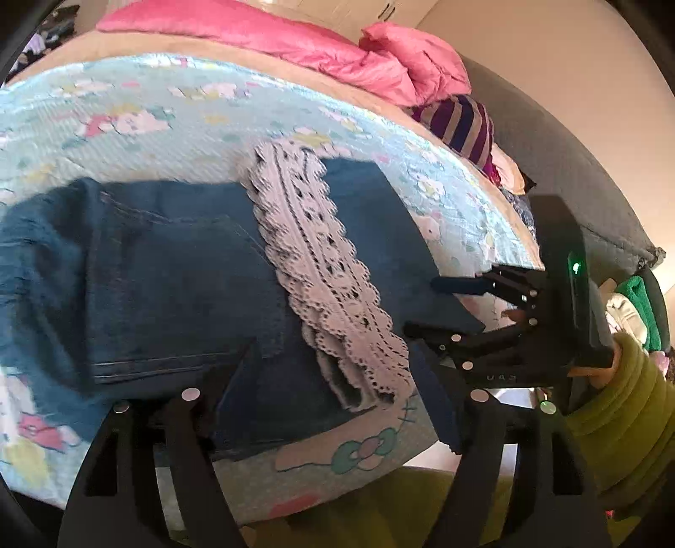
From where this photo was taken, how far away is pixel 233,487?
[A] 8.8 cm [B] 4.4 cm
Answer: [A]
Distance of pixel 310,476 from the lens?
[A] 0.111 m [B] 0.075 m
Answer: [A]
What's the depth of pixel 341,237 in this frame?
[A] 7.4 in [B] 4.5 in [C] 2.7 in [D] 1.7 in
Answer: [A]
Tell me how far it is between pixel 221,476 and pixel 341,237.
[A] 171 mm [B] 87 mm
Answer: [A]
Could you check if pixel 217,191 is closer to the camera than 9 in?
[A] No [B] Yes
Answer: [B]
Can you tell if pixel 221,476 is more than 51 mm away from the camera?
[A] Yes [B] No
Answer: [A]
